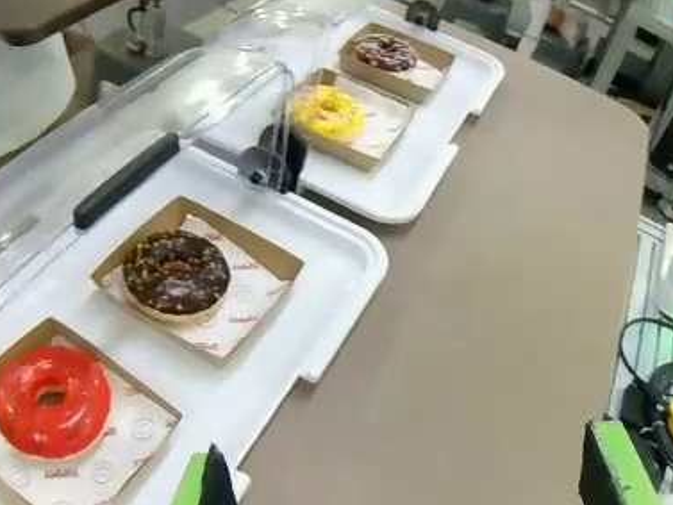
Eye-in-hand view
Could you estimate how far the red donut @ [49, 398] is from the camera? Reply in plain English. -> The red donut @ [49, 398] sits 44 cm from the camera.
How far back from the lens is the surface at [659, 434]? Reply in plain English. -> Along the camera's viewing axis, the surface at [659, 434] is 72 cm out.
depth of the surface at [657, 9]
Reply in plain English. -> In camera coordinates, the surface at [657, 9] has a depth of 213 cm.
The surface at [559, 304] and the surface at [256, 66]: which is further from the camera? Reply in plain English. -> Given the surface at [559, 304] and the surface at [256, 66], the farther one from the lens is the surface at [559, 304].
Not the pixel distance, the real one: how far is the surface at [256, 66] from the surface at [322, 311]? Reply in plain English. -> Going straight from the surface at [256, 66] to the surface at [322, 311] covers 22 cm.
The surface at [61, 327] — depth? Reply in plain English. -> From the lens, the surface at [61, 327] is about 48 cm away.
